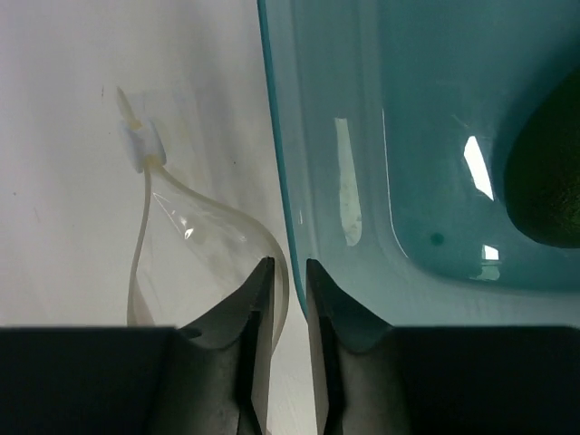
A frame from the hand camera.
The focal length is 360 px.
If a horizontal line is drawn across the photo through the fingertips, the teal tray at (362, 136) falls above it.
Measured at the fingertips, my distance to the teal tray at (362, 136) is 0.104 m.
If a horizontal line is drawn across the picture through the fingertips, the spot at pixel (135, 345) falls below it.
